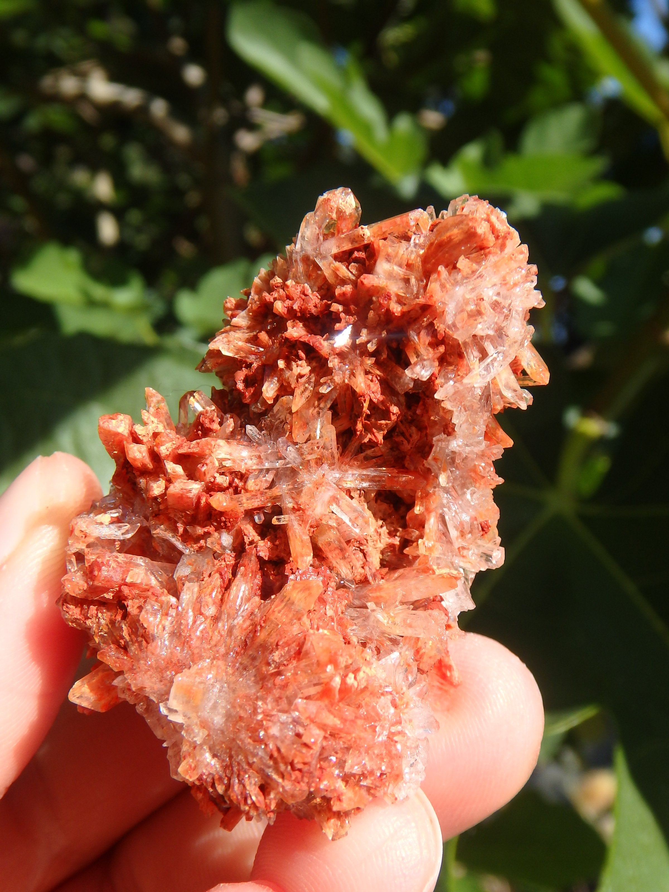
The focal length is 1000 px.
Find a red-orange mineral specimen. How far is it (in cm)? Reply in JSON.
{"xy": [315, 514], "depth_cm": 9.2}
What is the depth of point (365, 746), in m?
0.088
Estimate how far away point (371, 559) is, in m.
0.094
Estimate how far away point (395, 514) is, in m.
0.097
